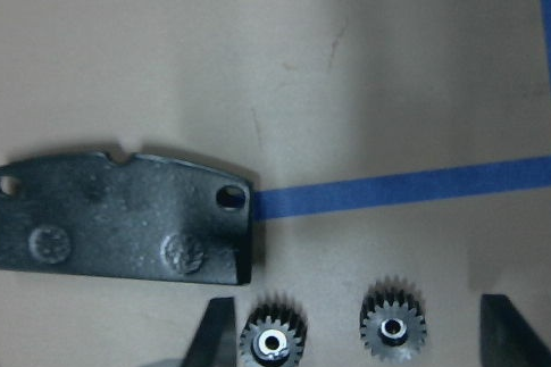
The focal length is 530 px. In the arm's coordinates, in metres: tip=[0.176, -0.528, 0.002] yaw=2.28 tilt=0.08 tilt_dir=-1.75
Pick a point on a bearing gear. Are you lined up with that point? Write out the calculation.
Bearing gear: pixel (392, 317)
Where the gripper would land: (355, 294)
Error right in the image ~ 0.012 m
Error up in the image ~ -0.006 m
Image right, in the arm's axes = (cos(yaw), sin(yaw)) = (cos(2.28), sin(2.28)) = (-0.651, 0.759)
Image up, in the arm's axes = (-sin(yaw), cos(yaw)) = (-0.759, -0.651)
Move = error right * image right + error up * image up = 0.012 * (-0.651, 0.759) + (-0.006) * (-0.759, -0.651) = (-0.003, 0.013) m
Target = tip + move = (0.176, -0.528) + (-0.003, 0.013) = (0.173, -0.515) m
Distance to move = sqrt((-0.003)**2 + 0.013**2) = 0.013 m
Lined up (within 0.02 m)? 0.013 < 0.02, so yes
